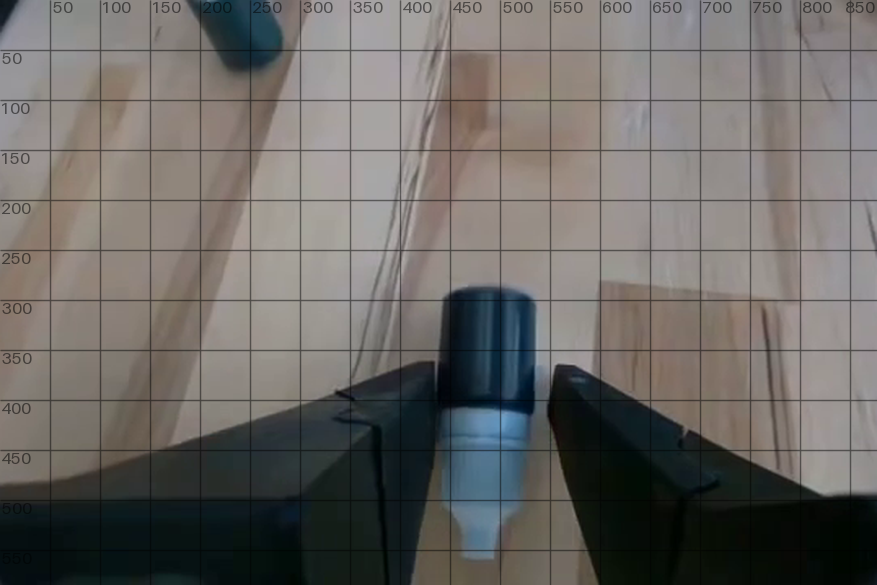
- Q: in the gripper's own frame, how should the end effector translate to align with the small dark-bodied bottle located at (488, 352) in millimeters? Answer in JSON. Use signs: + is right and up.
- {"right_mm": -4, "up_mm": 13}
